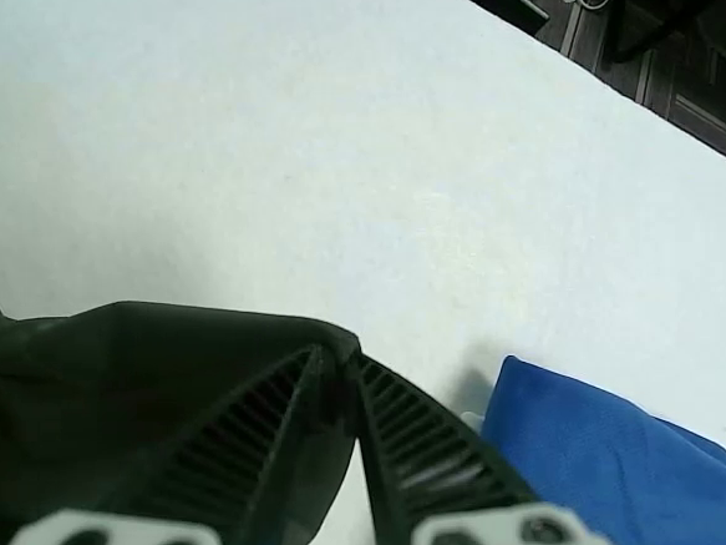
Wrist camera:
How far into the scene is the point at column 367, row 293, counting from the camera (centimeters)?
Roughly 24 cm
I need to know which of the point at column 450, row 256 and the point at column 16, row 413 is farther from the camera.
The point at column 450, row 256
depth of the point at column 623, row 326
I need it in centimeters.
Roughly 28 cm
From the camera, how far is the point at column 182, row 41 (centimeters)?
Roughly 26 cm
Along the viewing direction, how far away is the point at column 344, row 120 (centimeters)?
Roughly 27 cm
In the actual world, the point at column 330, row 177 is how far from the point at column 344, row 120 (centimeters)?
Roughly 3 cm
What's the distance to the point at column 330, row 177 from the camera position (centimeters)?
Roughly 26 cm
